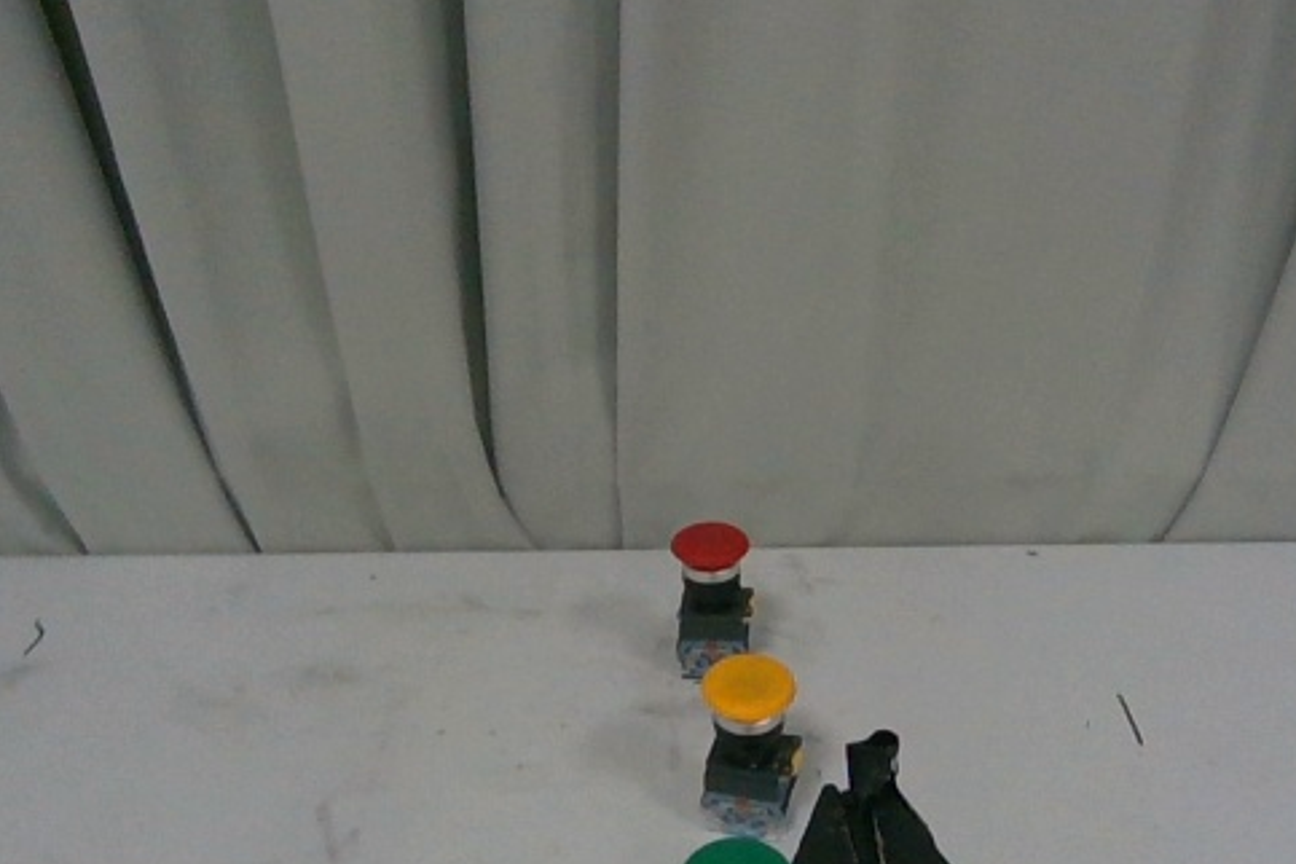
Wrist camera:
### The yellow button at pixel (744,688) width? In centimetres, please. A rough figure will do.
4 centimetres

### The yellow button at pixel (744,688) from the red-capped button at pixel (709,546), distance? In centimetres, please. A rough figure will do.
roughly 12 centimetres

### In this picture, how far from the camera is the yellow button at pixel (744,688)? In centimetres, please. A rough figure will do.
42 centimetres or so.

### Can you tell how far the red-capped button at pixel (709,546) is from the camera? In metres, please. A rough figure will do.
0.52 metres, roughly.

